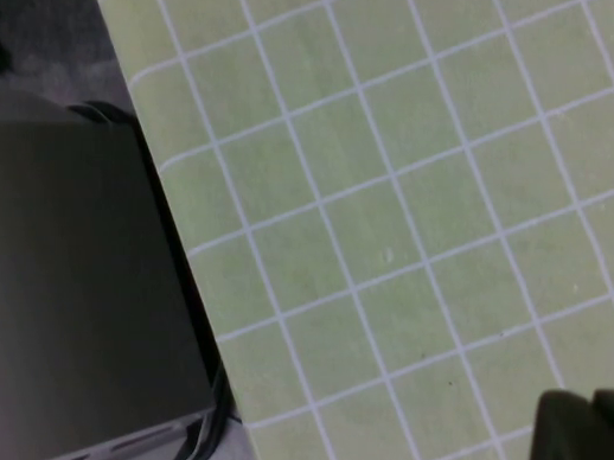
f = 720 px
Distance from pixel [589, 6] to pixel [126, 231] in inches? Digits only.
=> 25.8
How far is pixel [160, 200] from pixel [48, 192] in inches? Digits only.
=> 9.1
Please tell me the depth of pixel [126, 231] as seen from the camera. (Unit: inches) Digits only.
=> 35.5
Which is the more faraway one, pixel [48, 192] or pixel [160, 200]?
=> pixel [160, 200]
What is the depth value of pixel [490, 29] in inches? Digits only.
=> 14.7
